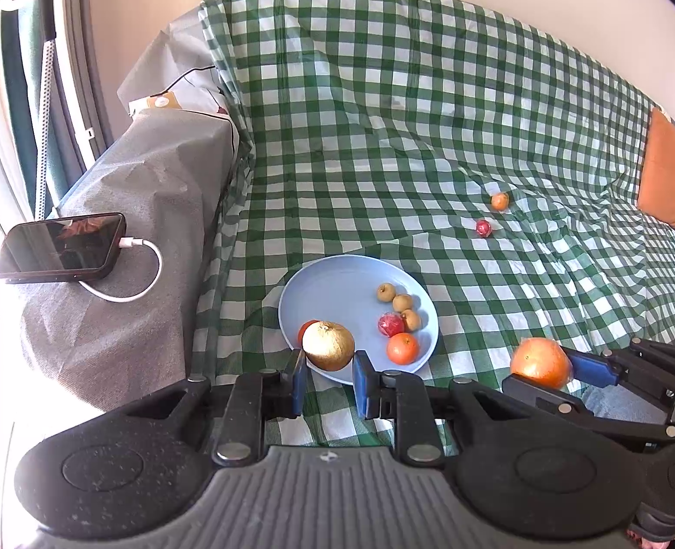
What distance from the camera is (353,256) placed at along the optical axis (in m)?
0.436

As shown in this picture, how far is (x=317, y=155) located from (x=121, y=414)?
0.632 metres

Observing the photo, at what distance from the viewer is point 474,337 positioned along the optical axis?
0.386 m

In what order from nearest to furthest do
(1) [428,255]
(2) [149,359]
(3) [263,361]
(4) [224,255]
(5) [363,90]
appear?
(2) [149,359], (3) [263,361], (4) [224,255], (1) [428,255], (5) [363,90]

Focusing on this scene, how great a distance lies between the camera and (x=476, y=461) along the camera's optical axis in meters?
0.053

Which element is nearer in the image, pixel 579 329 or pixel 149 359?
pixel 149 359

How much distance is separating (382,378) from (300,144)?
60.9 cm

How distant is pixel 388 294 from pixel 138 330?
289 mm

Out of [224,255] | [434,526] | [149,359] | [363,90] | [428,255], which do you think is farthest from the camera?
[363,90]

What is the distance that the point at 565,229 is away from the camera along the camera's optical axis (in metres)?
0.556

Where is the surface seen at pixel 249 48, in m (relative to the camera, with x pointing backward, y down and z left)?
(-0.522, -0.461, 0.177)

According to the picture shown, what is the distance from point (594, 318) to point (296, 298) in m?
0.491

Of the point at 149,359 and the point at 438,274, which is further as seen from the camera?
the point at 438,274

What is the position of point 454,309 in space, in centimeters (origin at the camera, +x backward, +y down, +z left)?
(-41.8, 4.7, -15.9)

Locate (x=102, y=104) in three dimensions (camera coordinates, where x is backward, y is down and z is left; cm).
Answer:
(-66.7, -50.9, 69.6)

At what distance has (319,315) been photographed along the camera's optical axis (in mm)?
385

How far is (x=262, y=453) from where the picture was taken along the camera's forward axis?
0.061 m

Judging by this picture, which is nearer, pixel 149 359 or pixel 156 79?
pixel 149 359

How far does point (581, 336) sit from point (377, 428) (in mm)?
361

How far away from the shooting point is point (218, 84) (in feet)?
1.785

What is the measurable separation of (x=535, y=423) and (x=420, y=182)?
2.048 feet

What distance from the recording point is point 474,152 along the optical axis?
67.5cm

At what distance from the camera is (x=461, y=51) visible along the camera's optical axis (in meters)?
0.562
